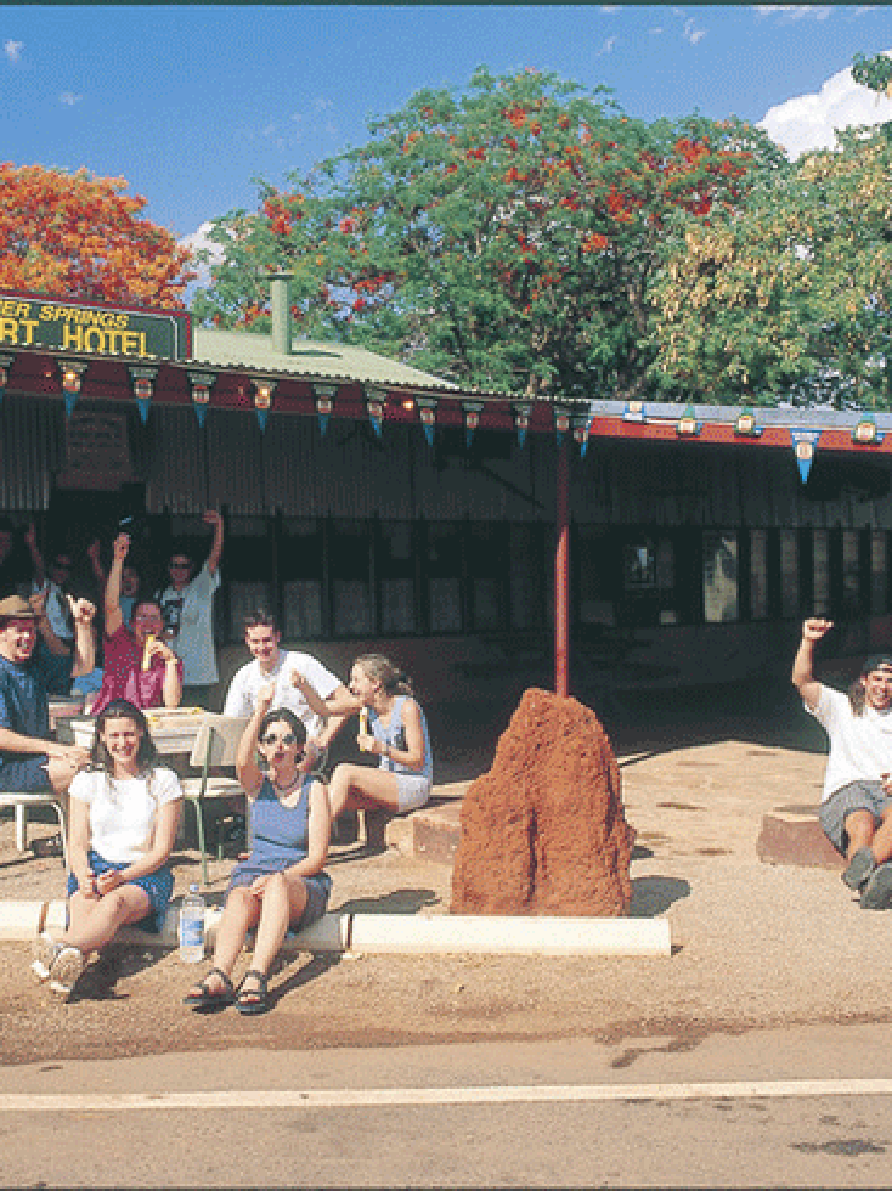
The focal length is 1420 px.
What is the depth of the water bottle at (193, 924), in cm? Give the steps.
Opposite edges: (192, 884), (191, 963)
True span ≈ 35.1 cm
Span in the image = √((192 − 191)² + (963 − 884)²) = 79 px
Depth = focal length × true span ÷ span in the image = 1420 × 35.1 ÷ 79 = 630.9 cm
